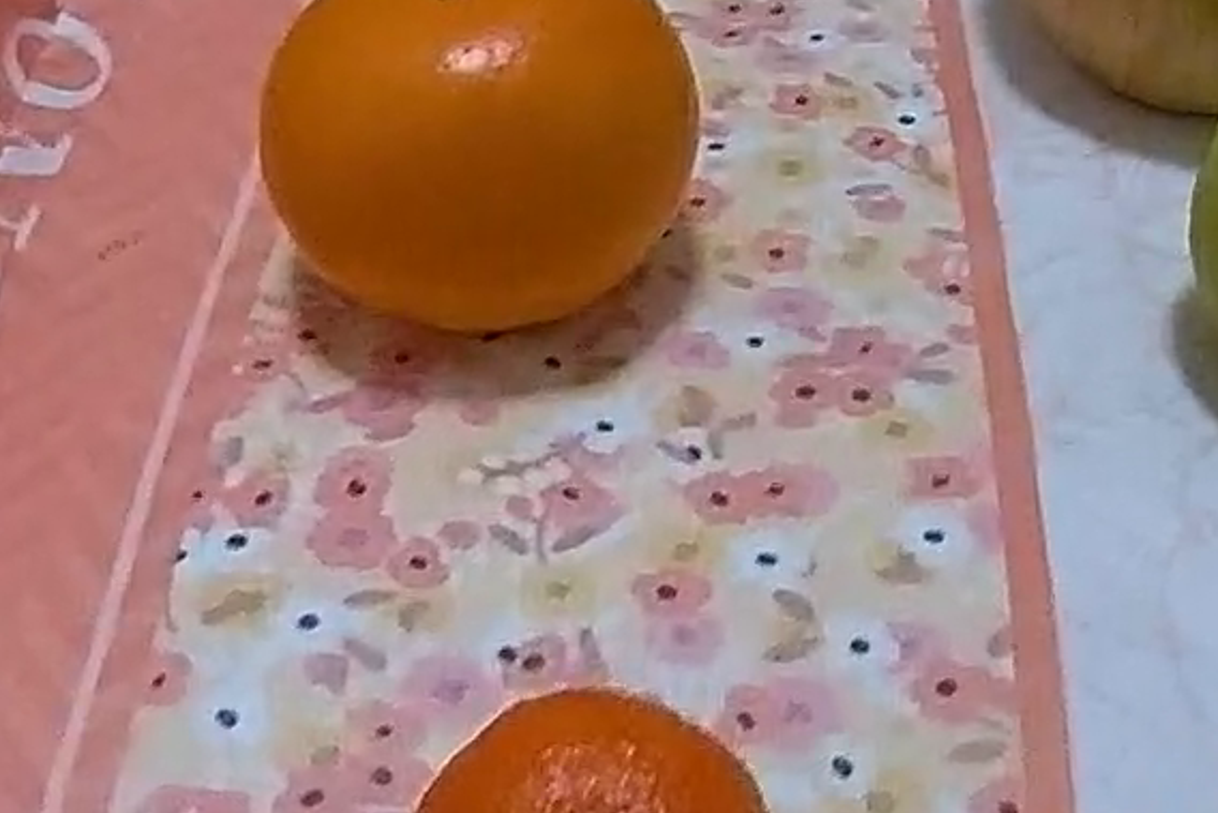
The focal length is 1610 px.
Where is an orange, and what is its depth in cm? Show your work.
Pixel: (485, 95)
Opposite edges: (260, 127), (695, 127)
Apparent size = 695 - 260 = 435 px
Physical size ≈ 5.7 cm
Distance from the camera = focal length * physical size / apparent size = 1610 * 5.7 / 435 = 21.1 cm
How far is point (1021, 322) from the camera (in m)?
0.22
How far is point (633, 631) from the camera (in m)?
0.19
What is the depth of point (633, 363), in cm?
21.9
